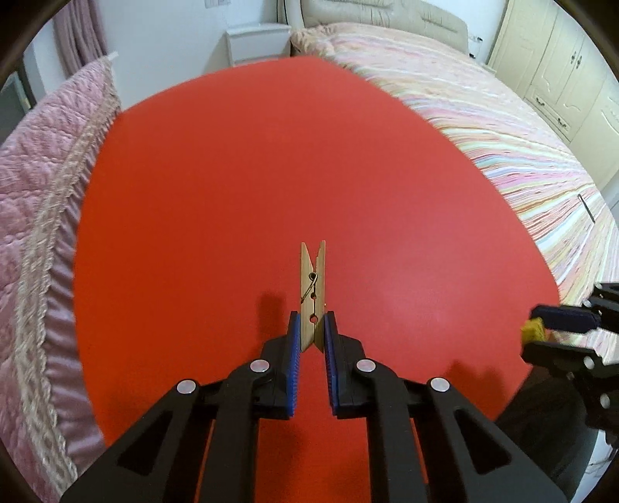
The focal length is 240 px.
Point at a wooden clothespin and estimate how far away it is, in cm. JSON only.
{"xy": [312, 280], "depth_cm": 12.5}
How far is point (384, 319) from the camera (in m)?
0.168
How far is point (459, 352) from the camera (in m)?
0.157
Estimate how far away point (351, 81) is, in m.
0.360
